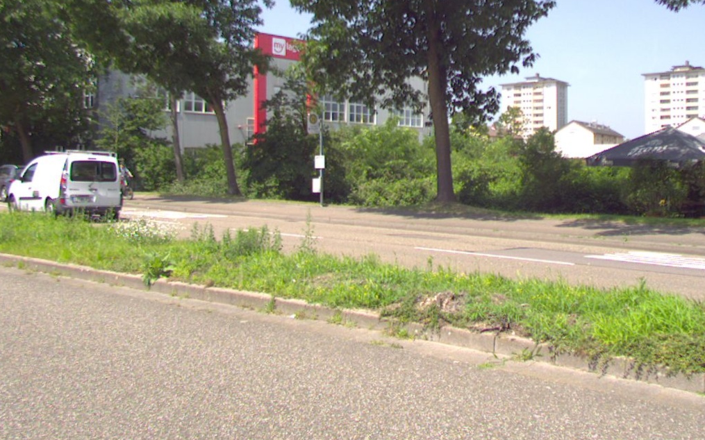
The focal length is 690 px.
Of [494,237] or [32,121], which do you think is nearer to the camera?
[494,237]

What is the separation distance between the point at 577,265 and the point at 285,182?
98.6ft

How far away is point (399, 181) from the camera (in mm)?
37585

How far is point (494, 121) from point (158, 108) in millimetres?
33028

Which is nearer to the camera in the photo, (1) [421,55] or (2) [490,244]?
(2) [490,244]

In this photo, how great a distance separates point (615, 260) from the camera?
36.7 feet

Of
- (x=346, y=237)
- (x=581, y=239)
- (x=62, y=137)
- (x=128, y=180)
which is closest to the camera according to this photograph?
(x=581, y=239)

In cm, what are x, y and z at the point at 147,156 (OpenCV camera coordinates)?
(-1403, -436, 4930)

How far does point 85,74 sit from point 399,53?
30.4 meters

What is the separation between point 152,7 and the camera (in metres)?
26.6

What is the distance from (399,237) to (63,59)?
131 feet

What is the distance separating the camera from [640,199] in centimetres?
2075

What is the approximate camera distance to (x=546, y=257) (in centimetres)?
1190

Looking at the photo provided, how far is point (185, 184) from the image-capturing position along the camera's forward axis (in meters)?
46.2

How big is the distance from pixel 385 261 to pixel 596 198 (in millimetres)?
17527

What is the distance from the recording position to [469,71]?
2153 cm

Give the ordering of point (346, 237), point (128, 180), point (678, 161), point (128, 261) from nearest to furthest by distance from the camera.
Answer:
point (128, 261)
point (346, 237)
point (128, 180)
point (678, 161)

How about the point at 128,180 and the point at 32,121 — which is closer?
the point at 128,180

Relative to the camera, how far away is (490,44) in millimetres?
19441

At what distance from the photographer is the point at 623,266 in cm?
1039

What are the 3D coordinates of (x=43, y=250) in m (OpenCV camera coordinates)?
(-4.45, 0.40, 10.65)

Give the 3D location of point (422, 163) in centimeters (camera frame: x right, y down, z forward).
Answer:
(459, -358, 4461)

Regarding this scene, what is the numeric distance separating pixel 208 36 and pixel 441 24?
37.7 ft
